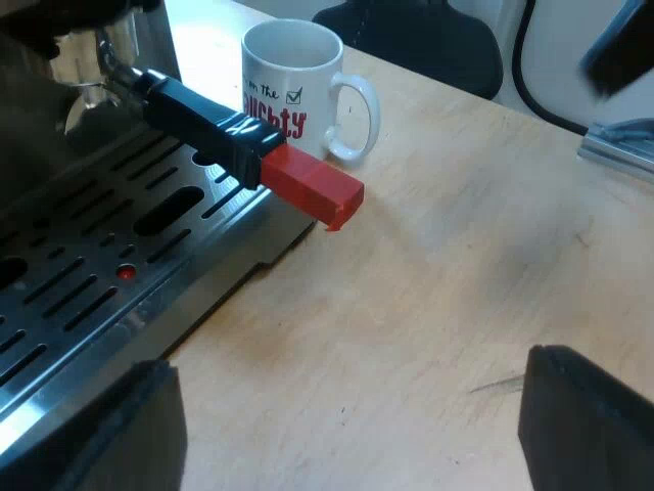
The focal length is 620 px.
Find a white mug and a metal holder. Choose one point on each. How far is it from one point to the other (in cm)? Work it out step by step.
White mug: at (296, 87), depth ≈ 47.4 cm
Metal holder: at (199, 113), depth ≈ 29.4 cm
Offset in the image plane ≈ 7.2 cm
Depth offset = 47.4 − 29.4 = 18.0 cm
Straight-line distance = √(offset in the image plane² + depth offset²) = √(7.2² + 18.0²) = 19.4 cm
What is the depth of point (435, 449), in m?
0.364
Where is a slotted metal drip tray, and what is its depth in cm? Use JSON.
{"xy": [92, 276], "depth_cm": 35.7}
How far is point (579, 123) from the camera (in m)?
1.353
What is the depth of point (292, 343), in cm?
40.6
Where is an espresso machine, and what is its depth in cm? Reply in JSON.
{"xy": [148, 46], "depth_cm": 42.9}
